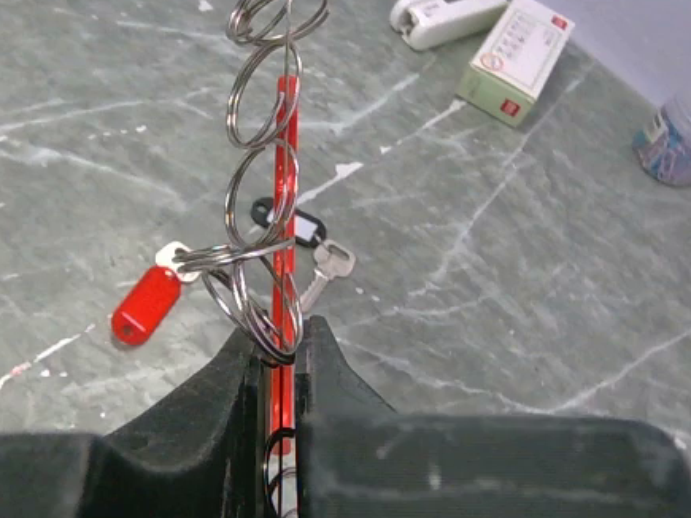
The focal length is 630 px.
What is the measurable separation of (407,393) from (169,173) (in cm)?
19.4

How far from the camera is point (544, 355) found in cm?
38.5

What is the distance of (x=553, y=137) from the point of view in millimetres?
493

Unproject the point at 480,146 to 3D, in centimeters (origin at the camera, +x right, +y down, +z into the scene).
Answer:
(9.9, -8.3, 46.6)

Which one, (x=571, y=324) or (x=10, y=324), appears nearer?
(x=10, y=324)

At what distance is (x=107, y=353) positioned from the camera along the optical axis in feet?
1.029

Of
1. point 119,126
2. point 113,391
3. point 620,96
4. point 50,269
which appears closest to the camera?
point 113,391

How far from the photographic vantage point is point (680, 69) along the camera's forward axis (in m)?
0.549

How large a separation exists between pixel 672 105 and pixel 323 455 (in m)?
0.521

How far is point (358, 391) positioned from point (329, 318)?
263 mm

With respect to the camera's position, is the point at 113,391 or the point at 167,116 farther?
the point at 167,116

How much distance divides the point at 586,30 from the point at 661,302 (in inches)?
11.20

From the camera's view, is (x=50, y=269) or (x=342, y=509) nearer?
(x=342, y=509)

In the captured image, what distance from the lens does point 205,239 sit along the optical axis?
0.364 meters

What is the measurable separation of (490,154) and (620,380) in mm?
179

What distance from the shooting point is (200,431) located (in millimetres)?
79

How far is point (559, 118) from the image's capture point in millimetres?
508

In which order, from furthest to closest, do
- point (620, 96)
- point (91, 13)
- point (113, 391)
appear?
point (620, 96) → point (91, 13) → point (113, 391)

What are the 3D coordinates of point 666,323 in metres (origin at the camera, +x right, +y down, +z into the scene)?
(0.213, 0.043, 0.424)

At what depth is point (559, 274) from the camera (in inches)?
16.60

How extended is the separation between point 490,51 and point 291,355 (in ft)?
1.358

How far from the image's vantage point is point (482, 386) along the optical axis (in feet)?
1.187

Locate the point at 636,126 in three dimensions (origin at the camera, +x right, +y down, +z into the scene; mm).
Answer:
(242, -111, 529)
